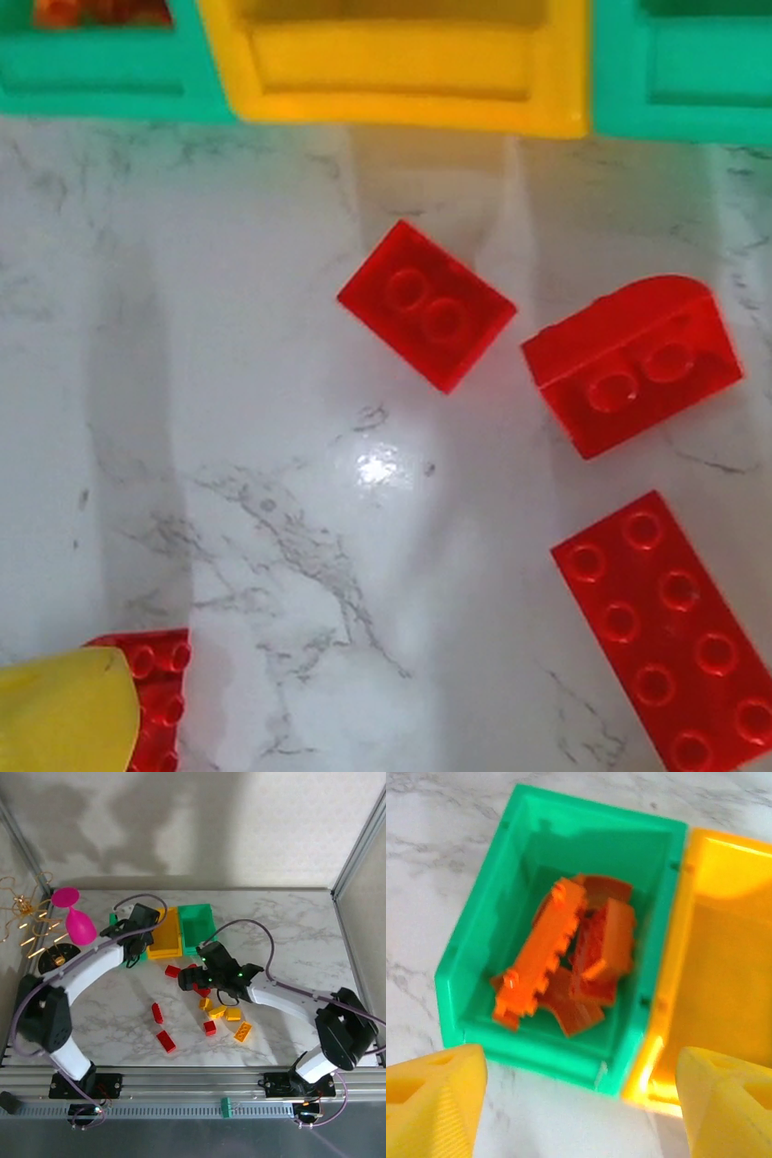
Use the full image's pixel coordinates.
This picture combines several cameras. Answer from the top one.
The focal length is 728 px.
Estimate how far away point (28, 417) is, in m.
0.279
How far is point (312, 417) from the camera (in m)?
0.239
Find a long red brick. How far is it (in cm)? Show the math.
Position in the image: (675, 636)
Edge pixels: (602, 520), (743, 763)
Apparent span = √((743 - 602)² + (763 - 520)²) = 281 px
Physical span ≈ 6.3 cm
Distance from the camera = focal length × physical span / apparent span = 728 × 6.3 / 281 = 16.3 cm
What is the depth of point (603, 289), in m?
0.216
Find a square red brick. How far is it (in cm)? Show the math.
Position in the image: (427, 303)
Edge pixels: (391, 346), (459, 264)
Apparent span = √((459 - 391)² + (346 - 264)²) = 107 px
Physical span ≈ 3.1 cm
Distance from the camera = focal length × physical span / apparent span = 728 × 3.1 / 107 = 21.1 cm
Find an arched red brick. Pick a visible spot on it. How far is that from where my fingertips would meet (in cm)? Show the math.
Where the fingertips would meet: pixel (490, 690), depth ≈ 9.3 cm
Arched red brick: pixel (634, 361), depth ≈ 18.3 cm
Forward = object depth - fingertip depth = 18.3 - 9.3 = 9.0 cm
Right of the fingertips ≈ 3.7 cm
Down from the fingertips ≈ -4.8 cm
Distance = √(forward² + right² + down²) = √(9.0² + 3.7² + (-4.8)²) = 10.9 cm
